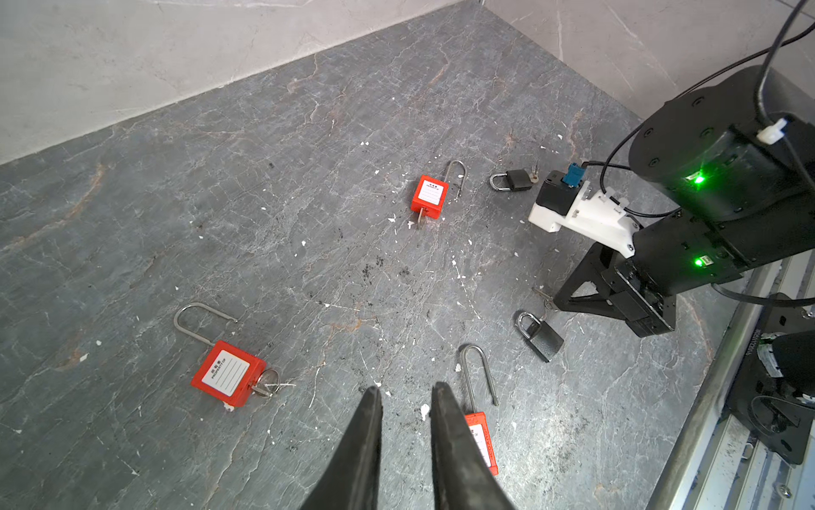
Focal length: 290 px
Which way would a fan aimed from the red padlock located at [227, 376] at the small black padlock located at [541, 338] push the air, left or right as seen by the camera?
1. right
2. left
1
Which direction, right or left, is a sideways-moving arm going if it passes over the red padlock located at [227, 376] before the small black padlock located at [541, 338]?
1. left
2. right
2
